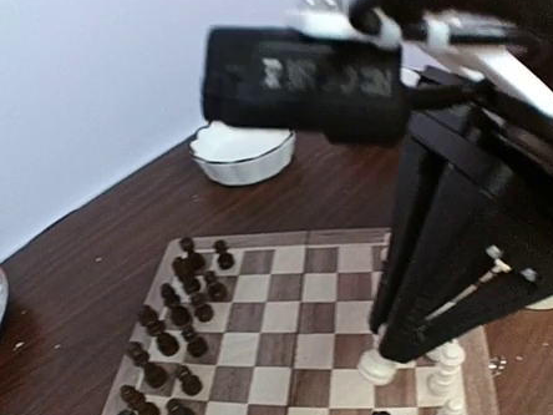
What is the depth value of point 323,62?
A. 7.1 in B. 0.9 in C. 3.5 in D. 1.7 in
C
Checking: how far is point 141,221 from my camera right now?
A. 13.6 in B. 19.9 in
B
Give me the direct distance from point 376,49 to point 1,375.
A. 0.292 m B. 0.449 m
B
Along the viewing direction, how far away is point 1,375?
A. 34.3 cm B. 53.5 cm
A
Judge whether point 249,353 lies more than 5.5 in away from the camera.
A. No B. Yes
B
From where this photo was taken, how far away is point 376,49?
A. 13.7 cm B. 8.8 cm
B
